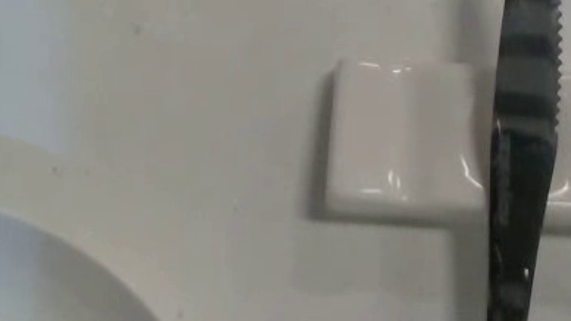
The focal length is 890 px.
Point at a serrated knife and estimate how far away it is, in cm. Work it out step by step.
Location: (520, 183)
Endpoints: (490, 176), (550, 180)
Apparent size = sqrt((550 - 490)**2 + (180 - 176)**2) = 60 px
Physical size ~ 1.6 cm
Depth = focal length * physical size / apparent size = 890 * 1.6 / 60 = 23.7 cm
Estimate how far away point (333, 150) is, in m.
0.248
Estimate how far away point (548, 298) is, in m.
0.256
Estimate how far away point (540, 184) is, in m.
0.245
